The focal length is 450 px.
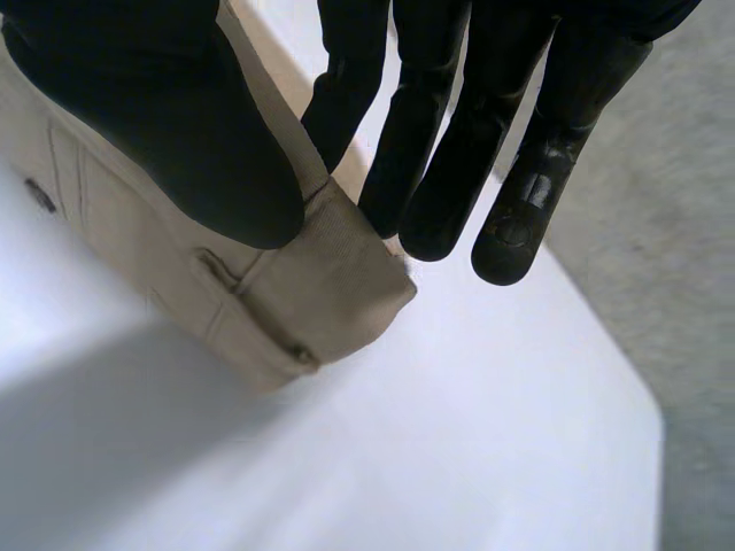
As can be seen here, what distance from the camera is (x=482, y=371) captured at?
43.0 centimetres

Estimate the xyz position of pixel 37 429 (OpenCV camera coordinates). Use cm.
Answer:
(-14.0, 6.8, 19.2)

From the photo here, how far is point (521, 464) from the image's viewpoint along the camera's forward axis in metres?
0.401

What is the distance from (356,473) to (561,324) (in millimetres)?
425

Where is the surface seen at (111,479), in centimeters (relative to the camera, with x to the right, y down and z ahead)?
(-11.3, 9.4, 20.2)

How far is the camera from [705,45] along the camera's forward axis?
548 mm

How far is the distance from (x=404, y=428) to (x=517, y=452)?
0.454 ft

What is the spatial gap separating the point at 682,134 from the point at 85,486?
2.353ft

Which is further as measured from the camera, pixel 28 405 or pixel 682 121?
pixel 682 121

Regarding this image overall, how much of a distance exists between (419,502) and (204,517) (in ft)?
0.494

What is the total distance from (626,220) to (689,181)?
89 mm

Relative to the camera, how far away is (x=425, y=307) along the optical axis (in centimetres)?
42.1

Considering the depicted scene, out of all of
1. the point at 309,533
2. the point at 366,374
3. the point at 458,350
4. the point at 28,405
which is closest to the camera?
the point at 28,405

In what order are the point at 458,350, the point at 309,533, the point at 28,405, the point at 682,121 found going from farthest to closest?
the point at 682,121 > the point at 458,350 > the point at 309,533 > the point at 28,405

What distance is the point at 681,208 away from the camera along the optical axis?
1.997 ft

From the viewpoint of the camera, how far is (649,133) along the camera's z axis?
0.604 m

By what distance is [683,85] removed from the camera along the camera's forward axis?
57.0cm

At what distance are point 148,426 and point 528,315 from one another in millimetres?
456

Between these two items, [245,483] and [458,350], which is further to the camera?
[458,350]

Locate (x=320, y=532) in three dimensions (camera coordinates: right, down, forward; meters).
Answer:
(-0.024, 0.145, 0.250)

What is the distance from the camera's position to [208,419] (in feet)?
0.790

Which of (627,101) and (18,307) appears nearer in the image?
(18,307)

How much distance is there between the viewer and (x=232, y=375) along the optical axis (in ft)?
0.852
